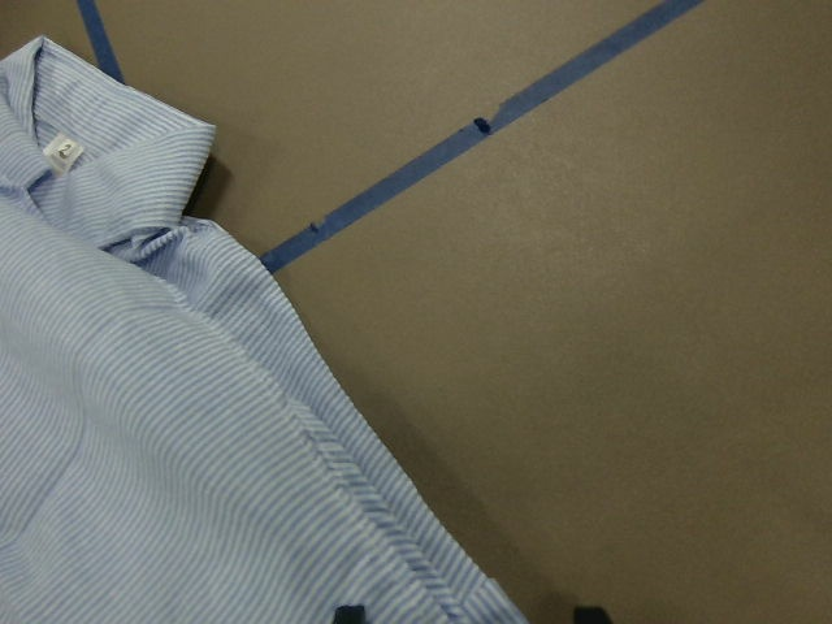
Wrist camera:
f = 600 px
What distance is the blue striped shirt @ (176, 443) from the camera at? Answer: approx. 7 inches
